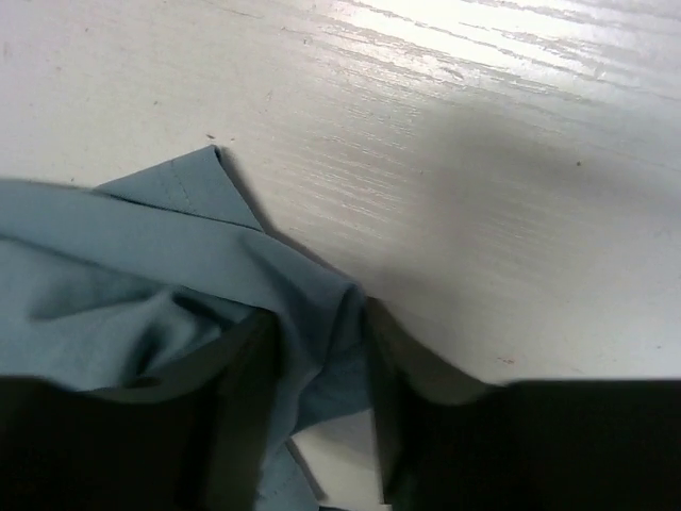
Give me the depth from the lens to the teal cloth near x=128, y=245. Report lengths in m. 0.15 metres
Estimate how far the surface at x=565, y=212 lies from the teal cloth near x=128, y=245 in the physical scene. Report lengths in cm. 14 centimetres
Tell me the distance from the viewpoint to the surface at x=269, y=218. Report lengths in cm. 15 centimetres
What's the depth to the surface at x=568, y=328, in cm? 13 centimetres
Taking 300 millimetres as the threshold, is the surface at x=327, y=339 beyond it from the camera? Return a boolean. false
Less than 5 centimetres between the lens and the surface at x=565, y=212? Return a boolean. false
